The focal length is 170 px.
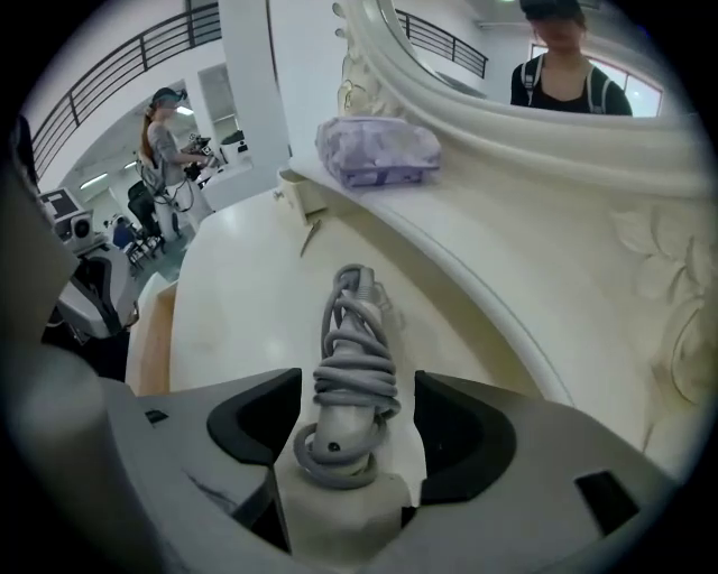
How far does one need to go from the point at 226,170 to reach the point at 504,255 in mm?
1653

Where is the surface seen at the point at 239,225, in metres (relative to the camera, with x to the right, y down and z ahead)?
(-0.259, -0.130, 0.314)

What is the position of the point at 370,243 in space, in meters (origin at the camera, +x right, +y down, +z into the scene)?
(0.018, -0.060, 0.238)

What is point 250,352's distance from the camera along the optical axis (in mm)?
149

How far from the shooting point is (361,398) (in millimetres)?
73

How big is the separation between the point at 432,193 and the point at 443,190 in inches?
0.78

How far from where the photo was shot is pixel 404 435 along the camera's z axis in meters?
0.102

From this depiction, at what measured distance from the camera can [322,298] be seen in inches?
7.28

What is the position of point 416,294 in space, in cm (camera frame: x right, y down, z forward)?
(6.4, 1.0, 18.1)

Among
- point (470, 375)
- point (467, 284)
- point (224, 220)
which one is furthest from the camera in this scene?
point (224, 220)

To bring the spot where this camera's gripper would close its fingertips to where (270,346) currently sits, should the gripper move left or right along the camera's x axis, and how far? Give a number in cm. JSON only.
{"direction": "left", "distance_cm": 8.0}

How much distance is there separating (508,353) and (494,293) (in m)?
0.116

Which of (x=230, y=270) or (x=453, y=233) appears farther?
(x=230, y=270)

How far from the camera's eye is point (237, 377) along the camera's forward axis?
133 mm

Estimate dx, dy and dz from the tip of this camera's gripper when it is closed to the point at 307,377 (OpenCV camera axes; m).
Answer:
(-0.037, 0.027, 0.027)

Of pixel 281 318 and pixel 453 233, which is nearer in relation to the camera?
pixel 453 233

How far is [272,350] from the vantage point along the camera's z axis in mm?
150

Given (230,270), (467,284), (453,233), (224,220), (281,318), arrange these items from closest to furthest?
(467,284)
(453,233)
(281,318)
(230,270)
(224,220)

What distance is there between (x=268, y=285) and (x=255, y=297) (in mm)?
23

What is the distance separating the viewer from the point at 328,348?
0.097m

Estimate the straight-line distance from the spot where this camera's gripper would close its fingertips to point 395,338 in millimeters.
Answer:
62

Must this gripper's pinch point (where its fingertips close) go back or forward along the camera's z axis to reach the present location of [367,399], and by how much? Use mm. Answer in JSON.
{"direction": "back", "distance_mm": 34}

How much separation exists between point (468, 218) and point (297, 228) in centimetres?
25.6

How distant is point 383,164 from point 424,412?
0.589 feet

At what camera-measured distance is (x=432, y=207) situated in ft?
0.412

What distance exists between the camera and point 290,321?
0.555ft
